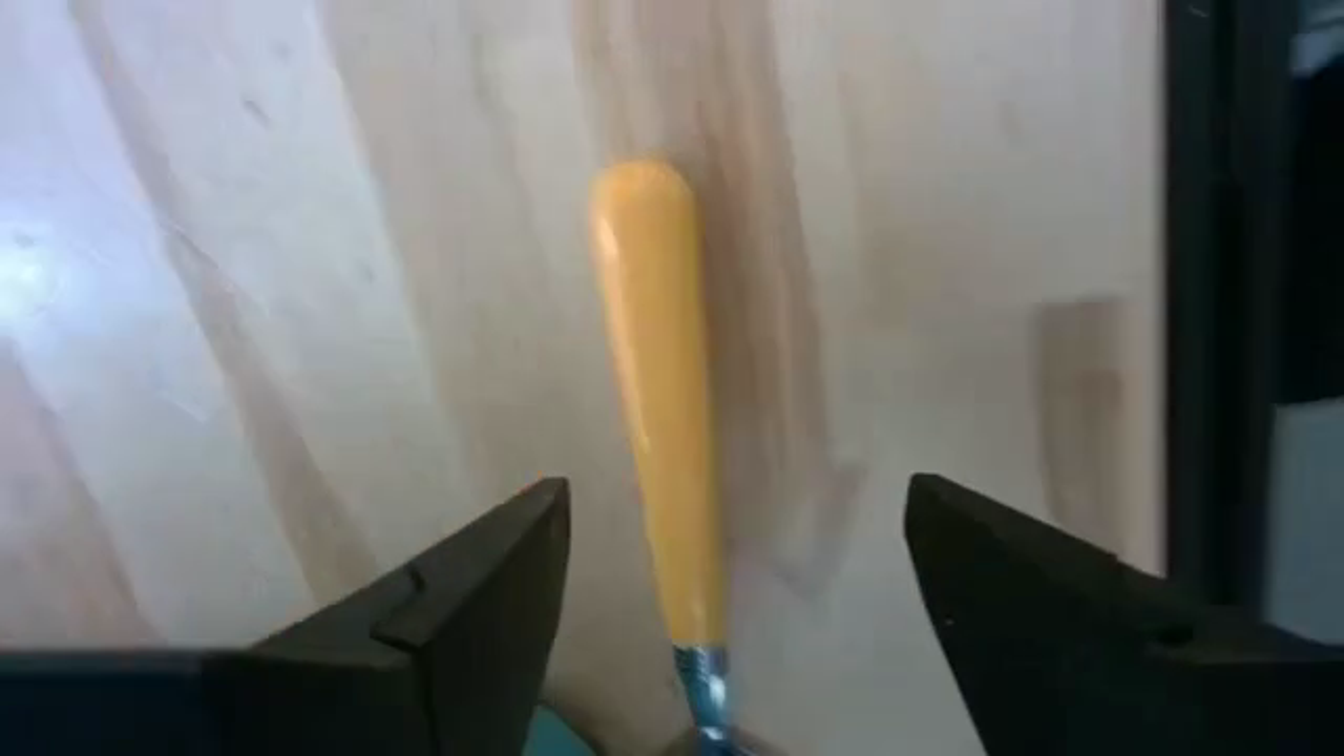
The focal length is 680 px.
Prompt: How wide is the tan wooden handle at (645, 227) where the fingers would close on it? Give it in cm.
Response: I'd estimate 1.6 cm.

